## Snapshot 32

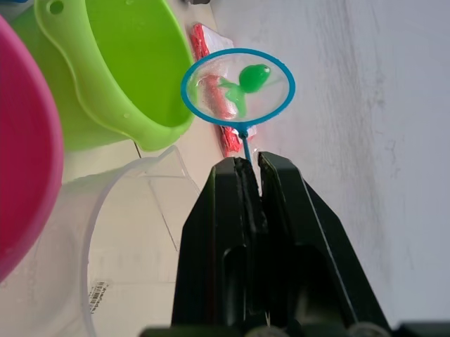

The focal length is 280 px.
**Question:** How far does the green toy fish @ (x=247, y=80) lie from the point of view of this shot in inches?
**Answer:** ~7.0 inches

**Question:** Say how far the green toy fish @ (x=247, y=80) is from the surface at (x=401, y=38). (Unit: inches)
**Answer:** ~19.4 inches

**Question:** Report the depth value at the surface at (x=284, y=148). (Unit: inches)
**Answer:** ~24.4 inches

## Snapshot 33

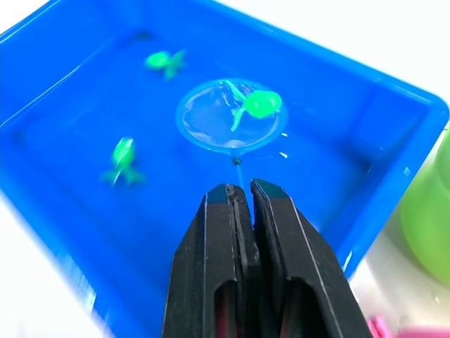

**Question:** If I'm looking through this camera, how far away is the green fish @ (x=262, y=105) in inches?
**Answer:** ~7.5 inches

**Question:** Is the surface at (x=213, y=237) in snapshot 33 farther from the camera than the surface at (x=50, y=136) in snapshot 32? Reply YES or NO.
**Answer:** NO

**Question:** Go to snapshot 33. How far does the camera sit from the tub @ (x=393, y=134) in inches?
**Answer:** ~7.1 inches

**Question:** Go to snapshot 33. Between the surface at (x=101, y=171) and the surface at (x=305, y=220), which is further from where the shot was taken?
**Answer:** the surface at (x=101, y=171)

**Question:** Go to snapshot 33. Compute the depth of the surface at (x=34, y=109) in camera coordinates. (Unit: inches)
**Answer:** ~10.0 inches

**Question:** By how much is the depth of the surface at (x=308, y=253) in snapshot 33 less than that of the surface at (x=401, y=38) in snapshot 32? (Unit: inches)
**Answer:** 17.6 inches

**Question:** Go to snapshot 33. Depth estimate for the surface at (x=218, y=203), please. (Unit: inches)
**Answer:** ~2.9 inches

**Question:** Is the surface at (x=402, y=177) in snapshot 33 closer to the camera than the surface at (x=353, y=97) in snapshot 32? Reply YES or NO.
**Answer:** YES

